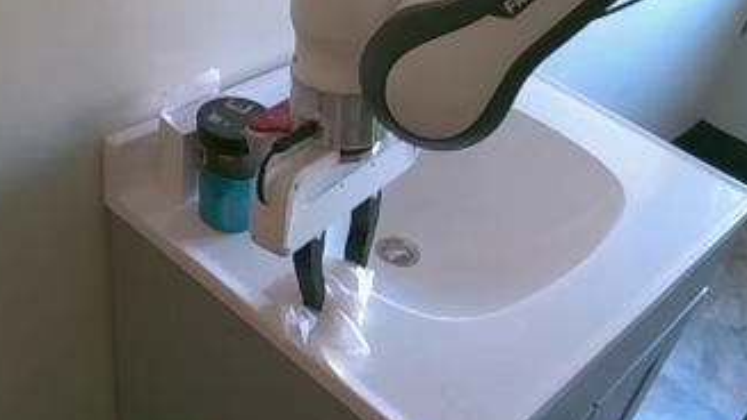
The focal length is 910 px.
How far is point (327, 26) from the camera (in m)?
0.649
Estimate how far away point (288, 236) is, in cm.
71.1
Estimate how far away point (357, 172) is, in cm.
75.8
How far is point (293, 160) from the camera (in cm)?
69.5
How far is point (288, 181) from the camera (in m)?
0.684
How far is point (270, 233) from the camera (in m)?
0.707
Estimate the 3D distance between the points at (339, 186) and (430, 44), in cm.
20.8
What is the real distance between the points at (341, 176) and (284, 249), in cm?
8.1
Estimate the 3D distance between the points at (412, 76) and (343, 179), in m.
0.192
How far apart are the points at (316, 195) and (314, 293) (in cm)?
11.2
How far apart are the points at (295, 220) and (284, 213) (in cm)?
1.9
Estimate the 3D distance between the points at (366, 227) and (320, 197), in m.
0.112
